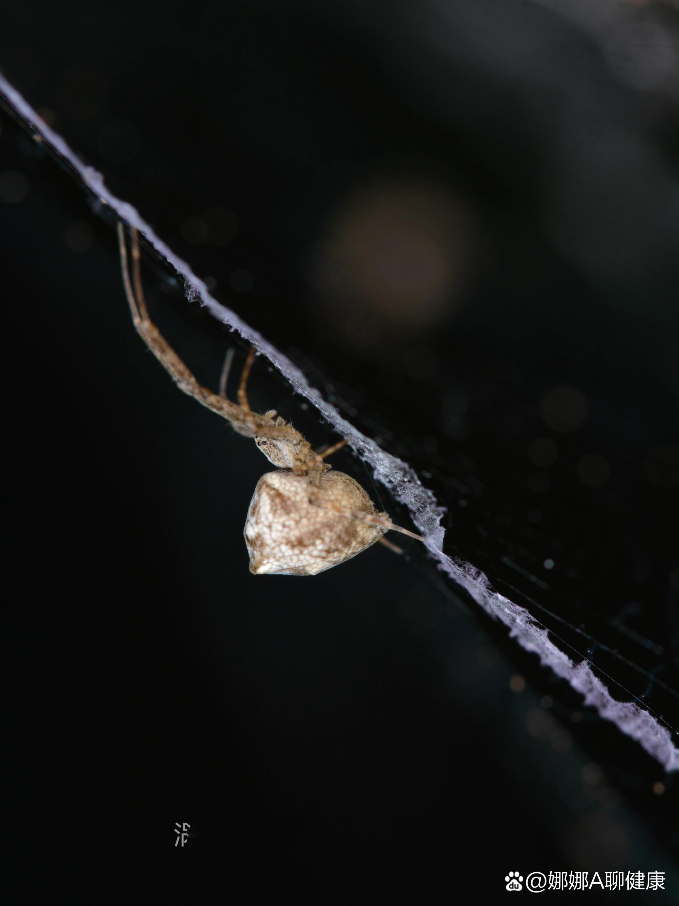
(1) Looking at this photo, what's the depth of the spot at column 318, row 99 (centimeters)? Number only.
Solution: 1.1
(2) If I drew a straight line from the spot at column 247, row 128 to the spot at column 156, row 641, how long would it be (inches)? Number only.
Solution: 0.5
